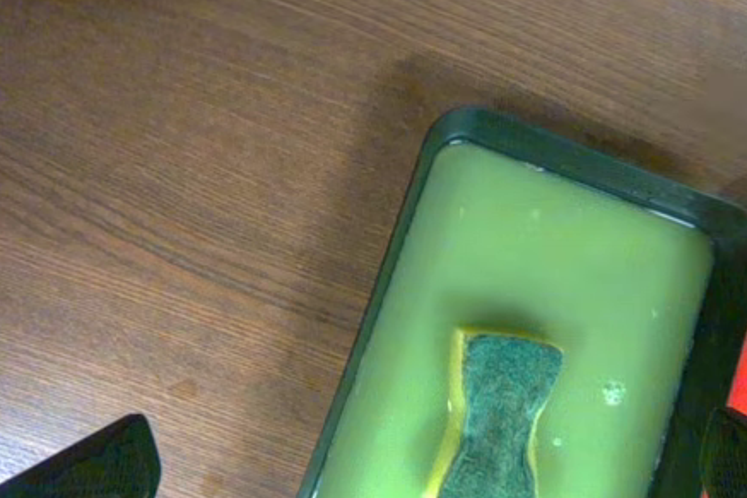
The forward distance from the fingertips along the gripper's pointing direction to the sponge near x=506, y=365 is 154 millimeters.
The side offset from the fingertips to the sponge near x=506, y=365 works out to 37 millimeters right.
